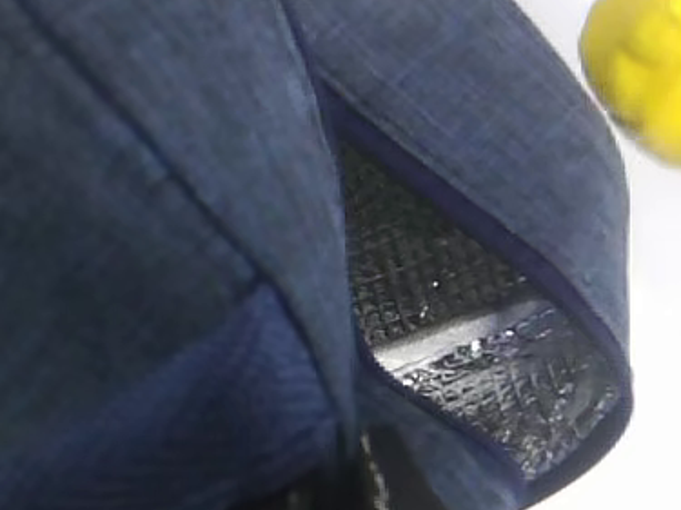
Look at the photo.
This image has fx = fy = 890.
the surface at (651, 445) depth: 39.3 centimeters
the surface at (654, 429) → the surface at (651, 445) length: 0.8 centimeters
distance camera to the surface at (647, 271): 42.6 centimeters
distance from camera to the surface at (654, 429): 39.6 centimeters
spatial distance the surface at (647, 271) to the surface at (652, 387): 5.6 centimeters
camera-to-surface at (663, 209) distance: 44.5 centimeters
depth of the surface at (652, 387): 40.5 centimeters
